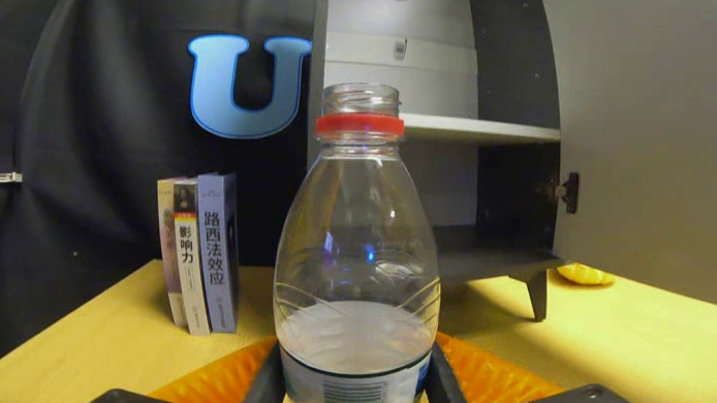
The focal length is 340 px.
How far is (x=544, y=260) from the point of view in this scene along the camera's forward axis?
1.320 feet

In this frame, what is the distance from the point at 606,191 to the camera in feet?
1.09

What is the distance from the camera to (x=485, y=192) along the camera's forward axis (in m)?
0.63

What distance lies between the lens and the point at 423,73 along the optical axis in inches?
25.36

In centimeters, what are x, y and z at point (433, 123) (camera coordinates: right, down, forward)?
(8.5, -9.9, 35.5)

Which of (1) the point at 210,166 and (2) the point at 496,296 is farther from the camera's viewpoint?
(1) the point at 210,166

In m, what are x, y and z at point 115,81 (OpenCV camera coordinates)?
(-0.619, -0.335, 0.618)

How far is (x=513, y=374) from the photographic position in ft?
0.31

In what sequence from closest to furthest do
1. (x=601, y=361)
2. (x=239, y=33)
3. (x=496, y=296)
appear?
(x=601, y=361) → (x=496, y=296) → (x=239, y=33)

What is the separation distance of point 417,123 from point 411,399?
0.31 metres

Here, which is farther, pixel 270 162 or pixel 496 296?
pixel 270 162

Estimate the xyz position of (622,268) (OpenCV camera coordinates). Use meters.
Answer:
(0.315, 0.097, 0.295)

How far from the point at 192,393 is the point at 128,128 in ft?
2.66

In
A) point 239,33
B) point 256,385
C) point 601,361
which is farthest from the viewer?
point 239,33

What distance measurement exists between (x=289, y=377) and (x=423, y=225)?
0.270ft

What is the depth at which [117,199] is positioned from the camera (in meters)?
0.67

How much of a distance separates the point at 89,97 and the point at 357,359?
0.92m

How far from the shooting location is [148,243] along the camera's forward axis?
0.70m

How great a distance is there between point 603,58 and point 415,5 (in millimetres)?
481

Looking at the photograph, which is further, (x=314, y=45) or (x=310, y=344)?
(x=314, y=45)

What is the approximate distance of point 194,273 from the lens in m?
0.40

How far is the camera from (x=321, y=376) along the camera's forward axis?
0.10 metres

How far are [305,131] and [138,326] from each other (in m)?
0.60
